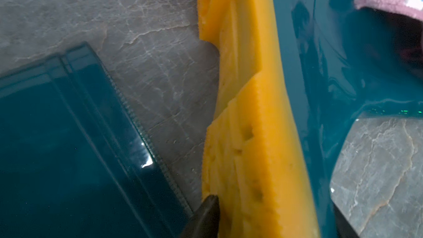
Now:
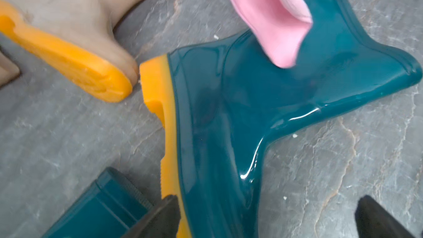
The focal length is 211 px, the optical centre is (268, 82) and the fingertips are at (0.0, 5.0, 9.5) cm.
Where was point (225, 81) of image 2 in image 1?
[317, 5]
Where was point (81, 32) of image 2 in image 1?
out of view
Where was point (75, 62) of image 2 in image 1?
out of view
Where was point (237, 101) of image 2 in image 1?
[330, 41]
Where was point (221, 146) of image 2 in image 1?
[315, 100]
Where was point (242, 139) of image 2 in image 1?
[331, 101]
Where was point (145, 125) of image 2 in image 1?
[161, 10]
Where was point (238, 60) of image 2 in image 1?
out of view
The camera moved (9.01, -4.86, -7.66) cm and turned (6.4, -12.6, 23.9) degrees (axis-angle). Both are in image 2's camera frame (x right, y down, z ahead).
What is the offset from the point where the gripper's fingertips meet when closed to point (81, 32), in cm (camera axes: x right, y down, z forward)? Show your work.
In image 1: out of view, so can't triangulate
Estimated depth ≈ 20.2 cm
Right of the camera ≈ -17.9 cm
Down from the camera ≈ -4.5 cm
From the fingertips = (right, down, depth) − fingertips = (-17.9, -4.5, 20.2) − (0.0, 5.0, 9.5) = (-17.9, -9.5, 10.7) cm
Between the fingers? no
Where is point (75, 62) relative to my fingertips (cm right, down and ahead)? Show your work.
In image 1: out of view, so can't triangulate
Estimated depth ≈ 18.2 cm
Right of the camera = (x − centre x) × depth ÷ focal length = (75 − 268) × 18.2 ÷ 211 = -16.6 cm
Down from the camera = (y − centre y) × depth ÷ focal length = (62 − 82) × 18.2 ÷ 211 = -1.7 cm
From the fingertips = (right, down, depth) − fingertips = (-16.6, -1.7, 18.2) − (0.0, 5.0, 9.5) = (-16.6, -6.7, 8.7) cm
Between the fingers? no
